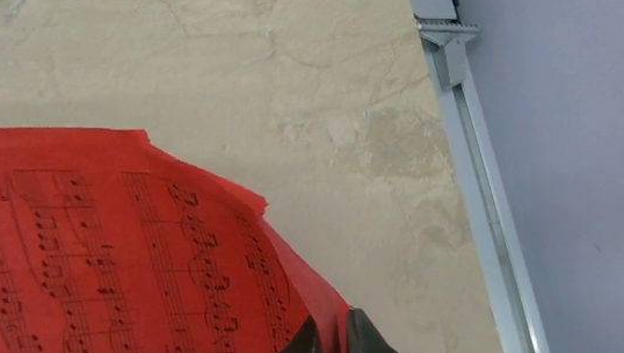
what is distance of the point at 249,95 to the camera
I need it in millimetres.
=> approx. 270 millimetres
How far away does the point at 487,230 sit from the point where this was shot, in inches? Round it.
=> approx. 12 inches
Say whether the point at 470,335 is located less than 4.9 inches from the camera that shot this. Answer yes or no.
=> no
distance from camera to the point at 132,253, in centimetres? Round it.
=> approx. 22 centimetres
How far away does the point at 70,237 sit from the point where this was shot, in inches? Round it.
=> approx. 8 inches
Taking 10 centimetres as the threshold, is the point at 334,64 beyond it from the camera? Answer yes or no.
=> yes
